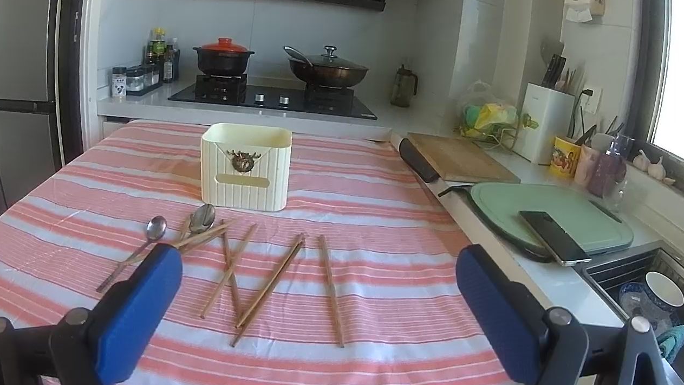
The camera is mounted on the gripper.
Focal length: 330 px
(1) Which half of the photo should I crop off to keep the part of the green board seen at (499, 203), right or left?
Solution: Left.
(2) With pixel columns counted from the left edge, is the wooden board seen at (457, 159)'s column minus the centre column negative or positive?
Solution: Positive.
